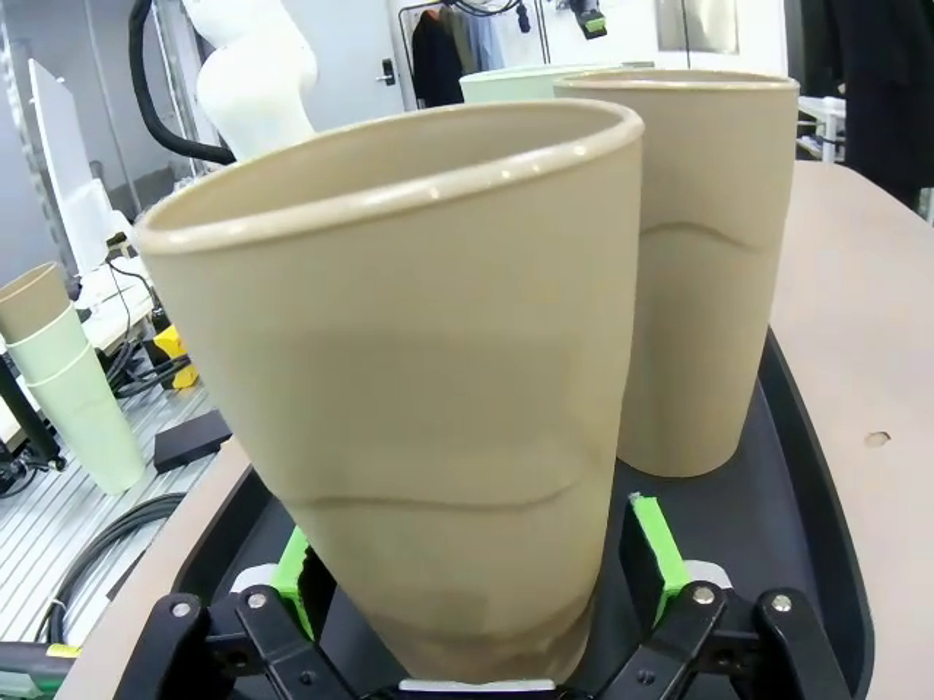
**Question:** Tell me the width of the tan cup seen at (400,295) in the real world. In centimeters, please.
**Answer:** The tan cup seen at (400,295): about 6.6 centimeters.

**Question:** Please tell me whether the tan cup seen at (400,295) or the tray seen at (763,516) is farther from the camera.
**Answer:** I think the tray.

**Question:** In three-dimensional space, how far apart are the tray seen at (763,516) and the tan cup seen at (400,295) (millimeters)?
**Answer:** Around 188 millimeters, point to point.

